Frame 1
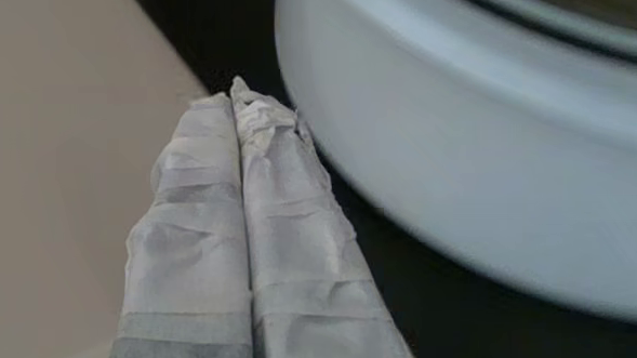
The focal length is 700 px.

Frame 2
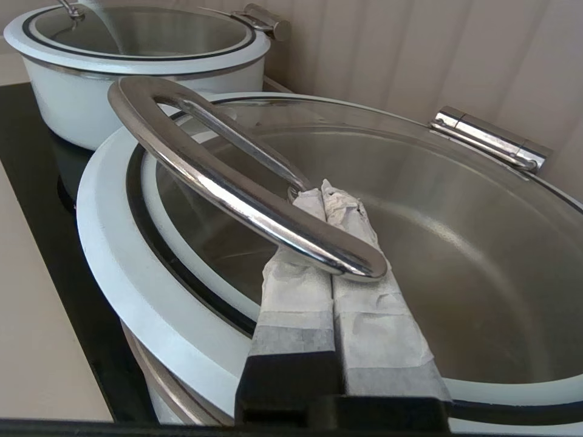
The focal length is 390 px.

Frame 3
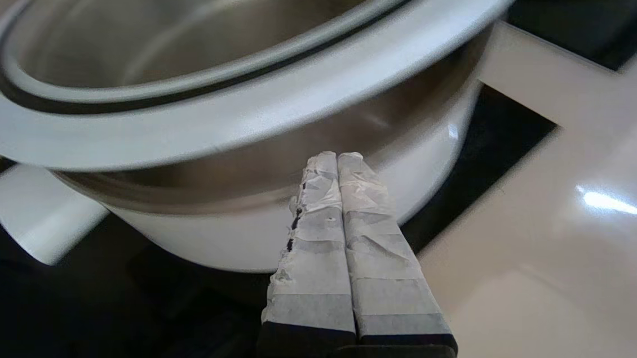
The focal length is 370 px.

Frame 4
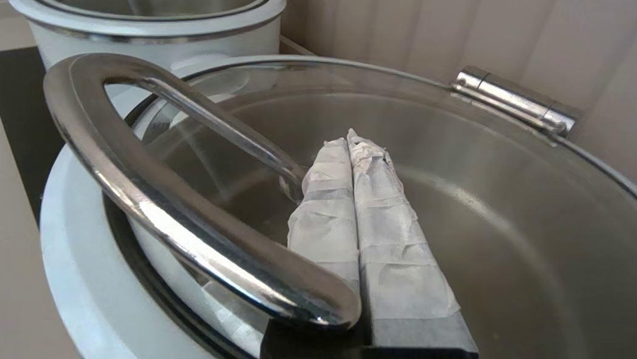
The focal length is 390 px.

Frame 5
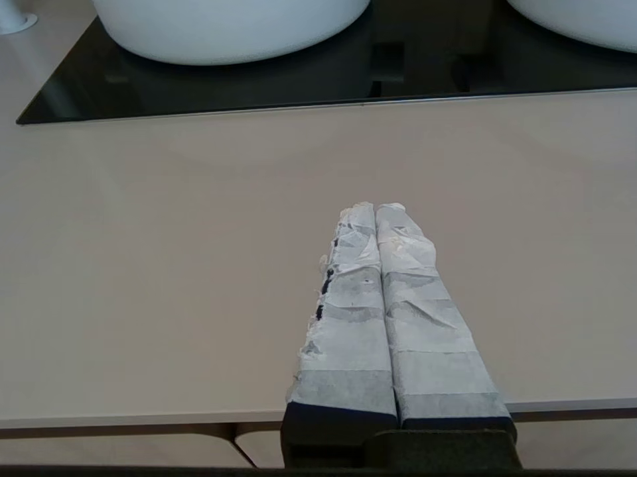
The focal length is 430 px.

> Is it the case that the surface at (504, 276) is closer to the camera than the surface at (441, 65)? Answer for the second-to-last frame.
yep
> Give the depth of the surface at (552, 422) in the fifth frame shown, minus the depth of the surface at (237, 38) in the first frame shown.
-17.1 centimetres
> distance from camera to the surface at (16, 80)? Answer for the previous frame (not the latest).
roughly 54.6 centimetres
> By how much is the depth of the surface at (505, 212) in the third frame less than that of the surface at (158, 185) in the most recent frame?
8.1 centimetres
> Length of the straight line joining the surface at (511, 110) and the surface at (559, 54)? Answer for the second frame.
roughly 6.6 centimetres
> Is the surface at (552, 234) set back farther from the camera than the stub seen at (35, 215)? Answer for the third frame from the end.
yep
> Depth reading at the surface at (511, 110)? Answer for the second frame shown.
roughly 41.3 centimetres
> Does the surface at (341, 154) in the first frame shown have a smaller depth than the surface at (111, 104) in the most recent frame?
yep
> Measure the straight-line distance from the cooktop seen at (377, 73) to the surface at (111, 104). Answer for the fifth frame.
roughly 26.5 centimetres
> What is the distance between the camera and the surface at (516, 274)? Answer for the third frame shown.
roughly 24.9 centimetres
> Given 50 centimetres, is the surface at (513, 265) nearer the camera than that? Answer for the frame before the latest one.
yep
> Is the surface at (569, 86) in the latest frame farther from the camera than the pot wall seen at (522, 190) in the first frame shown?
yep
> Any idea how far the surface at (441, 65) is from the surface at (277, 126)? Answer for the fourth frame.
roughly 26.7 centimetres
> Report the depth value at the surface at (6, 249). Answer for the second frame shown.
roughly 37.2 centimetres
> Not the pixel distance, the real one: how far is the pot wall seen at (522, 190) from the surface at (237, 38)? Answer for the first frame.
roughly 18.9 centimetres
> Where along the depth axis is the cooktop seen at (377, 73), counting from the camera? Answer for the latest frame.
roughly 42.8 centimetres
